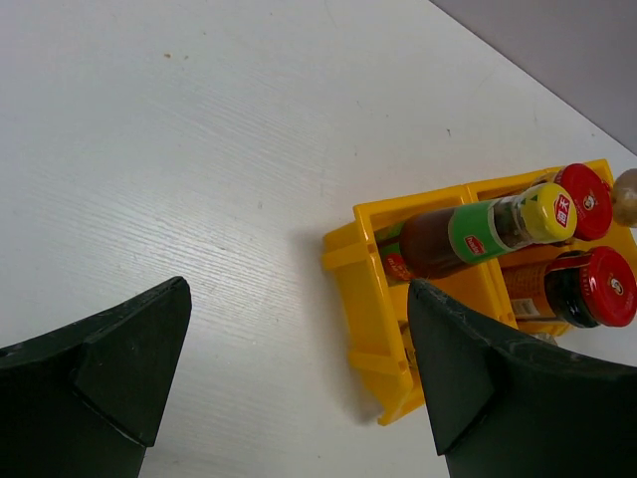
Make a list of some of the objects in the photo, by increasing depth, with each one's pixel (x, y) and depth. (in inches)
bottle with yellow cap: [441, 243]; 10.4 in
yellow plastic crate: [376, 312]; 11.8 in
jar with dark red lid: [597, 286]; 11.8 in
jar with dark red lid: [590, 194]; 12.6 in

